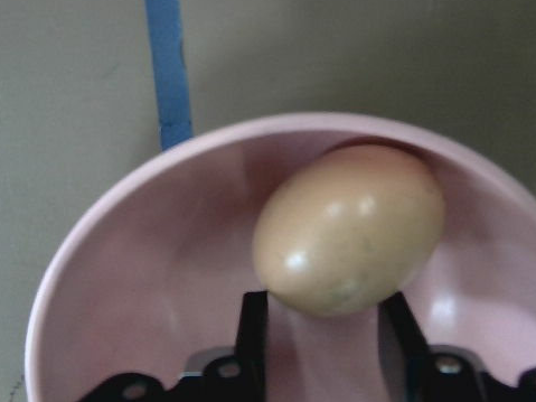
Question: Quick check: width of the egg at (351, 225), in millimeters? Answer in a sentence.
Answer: The physical width of the egg at (351, 225) comes out to 56 millimeters.

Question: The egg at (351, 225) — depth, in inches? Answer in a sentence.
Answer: The distance from the camera to the egg at (351, 225) is 5.3 inches.

